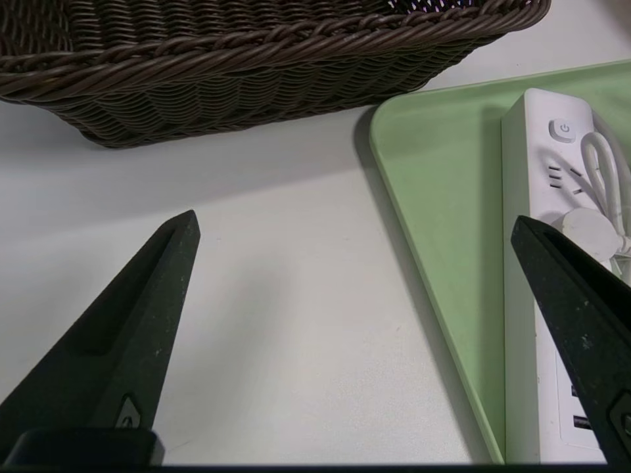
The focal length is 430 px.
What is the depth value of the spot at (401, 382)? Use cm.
23

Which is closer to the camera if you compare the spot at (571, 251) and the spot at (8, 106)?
spot at (571, 251)

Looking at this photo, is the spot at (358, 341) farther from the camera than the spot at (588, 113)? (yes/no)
No.

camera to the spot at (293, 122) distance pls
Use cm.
29

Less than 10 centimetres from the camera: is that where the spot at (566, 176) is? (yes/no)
No.

